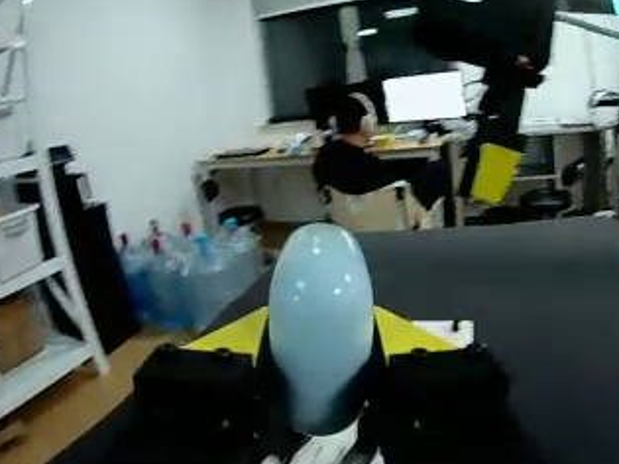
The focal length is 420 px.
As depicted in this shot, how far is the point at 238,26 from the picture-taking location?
3192mm

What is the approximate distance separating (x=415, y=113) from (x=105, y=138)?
2100mm

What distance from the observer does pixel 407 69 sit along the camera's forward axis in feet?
9.672

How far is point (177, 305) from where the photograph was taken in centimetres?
193.5

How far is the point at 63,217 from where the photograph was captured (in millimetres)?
1615

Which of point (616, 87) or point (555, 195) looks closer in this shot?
point (555, 195)

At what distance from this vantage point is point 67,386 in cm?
152.1

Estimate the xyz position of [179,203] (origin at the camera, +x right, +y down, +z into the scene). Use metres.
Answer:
(-0.890, -0.176, 2.749)

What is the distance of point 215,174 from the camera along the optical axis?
3.122 meters

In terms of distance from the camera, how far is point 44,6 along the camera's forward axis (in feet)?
5.276

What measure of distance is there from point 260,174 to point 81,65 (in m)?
1.690

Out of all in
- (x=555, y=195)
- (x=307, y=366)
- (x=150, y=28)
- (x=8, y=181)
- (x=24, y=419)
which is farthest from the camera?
(x=150, y=28)

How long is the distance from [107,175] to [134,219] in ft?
1.069

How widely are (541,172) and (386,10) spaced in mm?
1719

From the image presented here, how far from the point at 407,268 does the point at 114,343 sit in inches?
65.73

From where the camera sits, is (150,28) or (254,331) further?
(150,28)

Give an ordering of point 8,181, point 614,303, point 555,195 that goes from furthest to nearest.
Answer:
point 555,195, point 8,181, point 614,303

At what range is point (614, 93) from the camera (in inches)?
69.31

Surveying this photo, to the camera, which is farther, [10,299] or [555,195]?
[555,195]

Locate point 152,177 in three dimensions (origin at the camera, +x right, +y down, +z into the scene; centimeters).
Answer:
(-100.4, -31.8, 249.5)

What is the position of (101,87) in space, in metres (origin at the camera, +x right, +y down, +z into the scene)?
(-1.215, -0.784, 2.065)

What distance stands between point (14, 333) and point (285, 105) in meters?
2.746

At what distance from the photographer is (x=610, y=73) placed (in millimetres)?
2223
